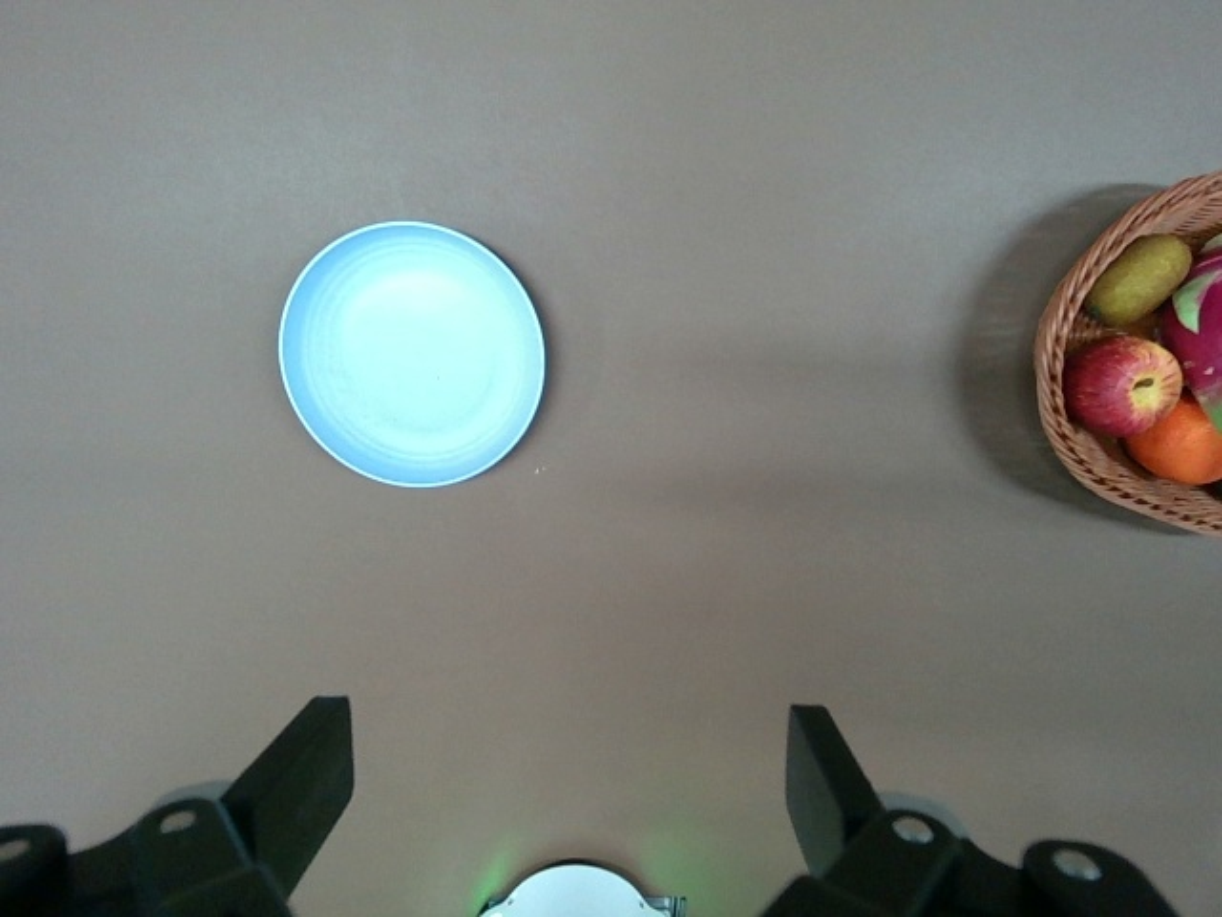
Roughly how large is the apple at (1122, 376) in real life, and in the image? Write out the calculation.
Physical size ~ 7.1 cm
Opposite edges: (1122, 337), (1122, 436)
Size in pixels = 436 - 337 = 99 px
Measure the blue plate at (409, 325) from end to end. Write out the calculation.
Physical size ~ 19.7 cm
Opposite edges: (411, 222), (411, 486)
Size in pixels = 486 - 222 = 264 px
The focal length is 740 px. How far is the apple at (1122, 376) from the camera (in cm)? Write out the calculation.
Distance from the camera = focal length * physical size / size in pixels = 740 * 7.1 / 99 = 53.1 cm
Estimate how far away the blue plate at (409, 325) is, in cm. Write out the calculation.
Distance from the camera = focal length * physical size / size in pixels = 740 * 19.7 / 264 = 55.2 cm
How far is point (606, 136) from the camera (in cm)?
53.7
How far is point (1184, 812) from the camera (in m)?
0.69
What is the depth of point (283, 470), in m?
0.60
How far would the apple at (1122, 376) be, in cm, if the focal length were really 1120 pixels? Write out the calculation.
Distance from the camera = focal length * physical size / size in pixels = 1120 * 7.1 / 99 = 80.3 cm
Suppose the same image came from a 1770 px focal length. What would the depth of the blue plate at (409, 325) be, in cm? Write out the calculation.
Distance from the camera = focal length * physical size / size in pixels = 1770 * 19.7 / 264 = 132.1 cm
